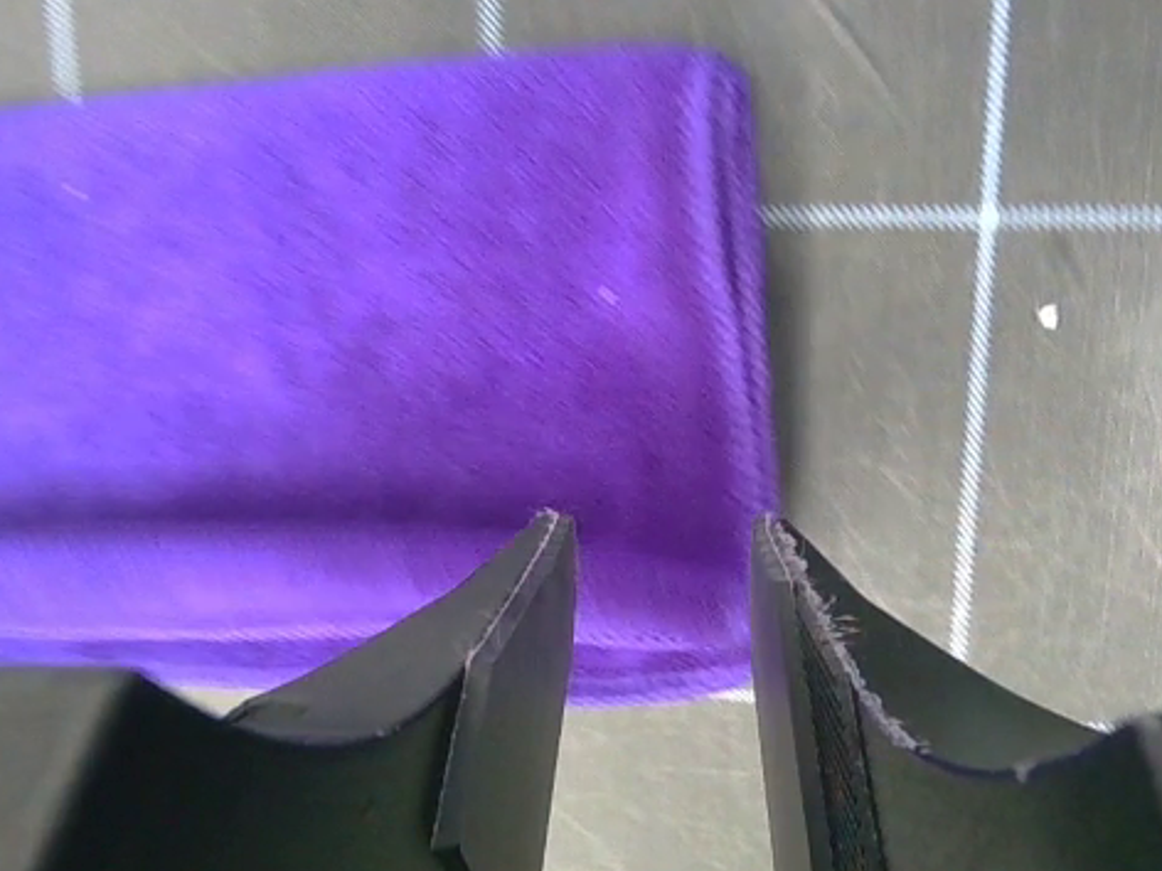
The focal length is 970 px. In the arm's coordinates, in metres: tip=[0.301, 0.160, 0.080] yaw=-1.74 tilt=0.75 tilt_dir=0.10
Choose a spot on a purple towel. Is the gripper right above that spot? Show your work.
Purple towel: pixel (247, 355)
Going straight down, the gripper lands at: (726, 472)
Gap right in the image ≈ -0.112 m
Gap up in the image ≈ 0.021 m
Image right, in the arm's axes = (cos(yaw), sin(yaw)) = (cos(-1.74), sin(-1.74)) = (-0.168, -0.986)
Image up, in the arm's axes = (-sin(yaw), cos(yaw)) = (0.986, -0.168)
Move = gap right × image right + gap up × image up = -0.112 × (-0.168, -0.986) + 0.021 × (0.986, -0.168) = (0.040, 0.107) m
Target = tip + move = (0.301, 0.160) + (0.040, 0.107) = (0.341, 0.267) m
Length of the move = √(0.040² + 0.107²) = 0.114 m
Lined up (within 0.02 m)? 0.114 ≥ 0.02, so no
